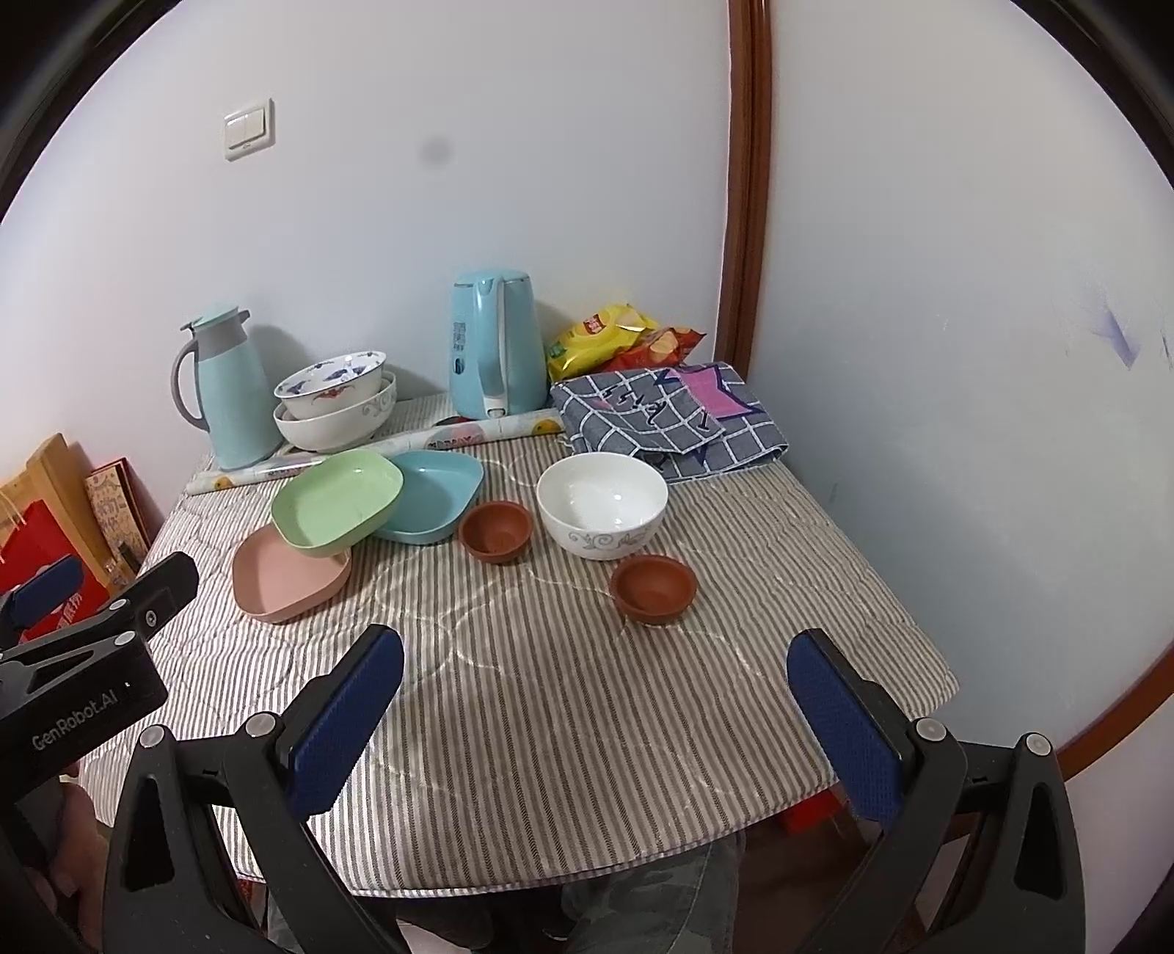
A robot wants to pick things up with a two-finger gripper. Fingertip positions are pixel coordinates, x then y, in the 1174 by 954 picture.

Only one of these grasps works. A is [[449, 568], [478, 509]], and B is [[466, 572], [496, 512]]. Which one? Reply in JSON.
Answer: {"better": "B", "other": "slips"}

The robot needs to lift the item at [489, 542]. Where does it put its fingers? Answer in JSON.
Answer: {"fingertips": [[453, 552], [542, 536]]}

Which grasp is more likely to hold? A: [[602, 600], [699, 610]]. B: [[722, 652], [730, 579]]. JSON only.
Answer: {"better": "A", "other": "misses"}

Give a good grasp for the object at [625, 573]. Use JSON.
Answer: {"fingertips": [[601, 591], [701, 608]]}

